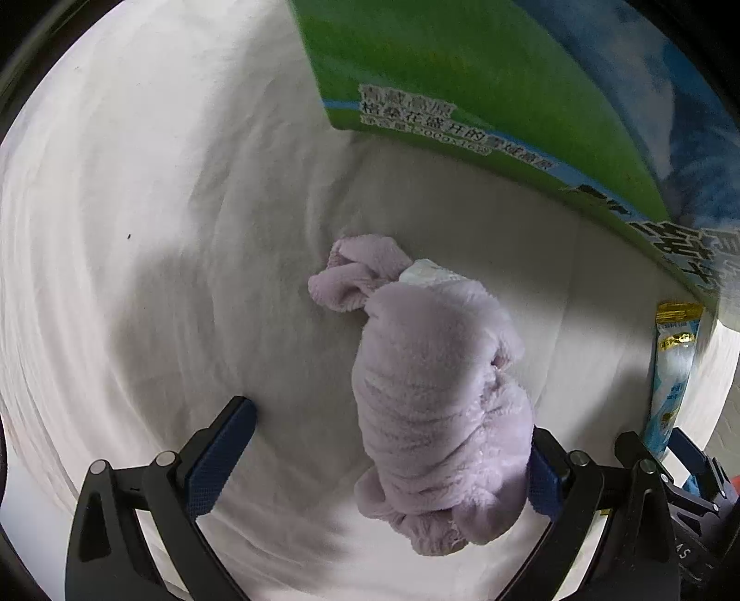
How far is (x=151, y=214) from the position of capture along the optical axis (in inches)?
5.83

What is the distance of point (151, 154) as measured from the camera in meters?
0.142
